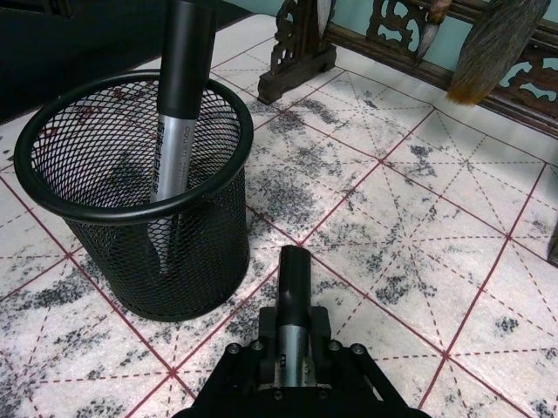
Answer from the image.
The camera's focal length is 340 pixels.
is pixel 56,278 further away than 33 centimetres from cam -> no
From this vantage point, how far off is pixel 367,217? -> 23.1 centimetres
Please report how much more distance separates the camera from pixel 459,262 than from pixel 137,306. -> 3.9 centimetres
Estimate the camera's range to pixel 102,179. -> 20.1 centimetres
